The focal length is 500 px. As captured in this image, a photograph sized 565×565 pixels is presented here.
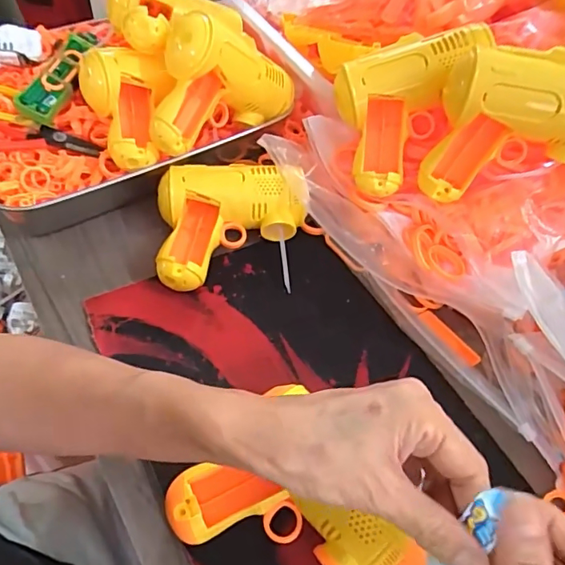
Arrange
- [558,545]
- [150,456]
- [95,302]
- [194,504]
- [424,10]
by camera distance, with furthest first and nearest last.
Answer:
[424,10], [95,302], [194,504], [150,456], [558,545]

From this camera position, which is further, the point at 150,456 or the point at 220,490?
the point at 220,490

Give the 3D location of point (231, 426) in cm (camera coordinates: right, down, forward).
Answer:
(-2.3, 6.6, 22.8)

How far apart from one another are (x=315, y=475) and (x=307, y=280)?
0.828 feet

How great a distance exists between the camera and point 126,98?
45.7 centimetres

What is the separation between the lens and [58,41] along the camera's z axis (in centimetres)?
50.7

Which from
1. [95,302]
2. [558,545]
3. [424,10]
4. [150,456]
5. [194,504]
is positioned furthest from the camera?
[424,10]

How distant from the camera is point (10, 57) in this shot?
473mm

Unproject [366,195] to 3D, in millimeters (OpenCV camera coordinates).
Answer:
(74, -76, 438)

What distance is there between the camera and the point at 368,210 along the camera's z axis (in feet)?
1.46

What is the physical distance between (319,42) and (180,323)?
1.001 ft

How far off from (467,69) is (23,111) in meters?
0.38

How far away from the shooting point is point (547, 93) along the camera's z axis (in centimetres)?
35.3

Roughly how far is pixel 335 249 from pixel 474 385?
0.566 ft

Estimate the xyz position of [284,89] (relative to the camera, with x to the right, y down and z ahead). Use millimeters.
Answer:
(2, -189, 487)

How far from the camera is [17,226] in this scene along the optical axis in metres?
0.43

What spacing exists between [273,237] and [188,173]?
0.312ft

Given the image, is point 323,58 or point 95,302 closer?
point 95,302

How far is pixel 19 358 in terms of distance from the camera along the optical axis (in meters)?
0.27

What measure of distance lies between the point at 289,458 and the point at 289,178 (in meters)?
0.28

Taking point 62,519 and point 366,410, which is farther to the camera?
point 62,519

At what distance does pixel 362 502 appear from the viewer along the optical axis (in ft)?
0.72

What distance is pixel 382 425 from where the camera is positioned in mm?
226
